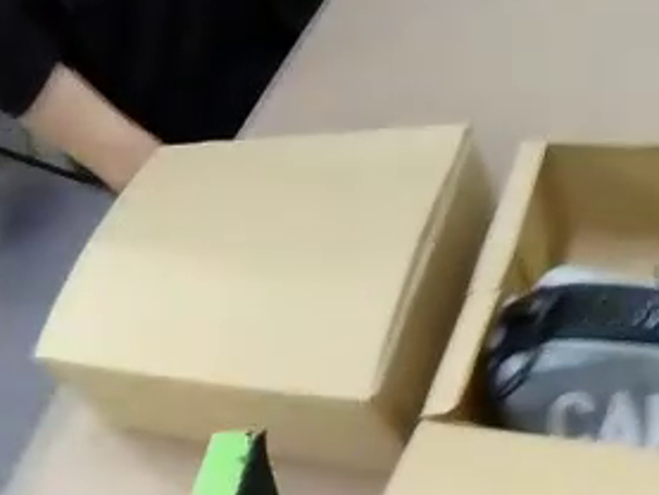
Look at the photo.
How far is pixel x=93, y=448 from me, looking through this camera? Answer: 56.5 cm
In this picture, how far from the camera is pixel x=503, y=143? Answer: 60.2 cm
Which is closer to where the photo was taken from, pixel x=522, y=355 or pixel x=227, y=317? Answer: pixel x=522, y=355
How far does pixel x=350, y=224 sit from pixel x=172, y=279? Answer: 11.3 cm
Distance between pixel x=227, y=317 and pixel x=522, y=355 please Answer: 16.2 cm
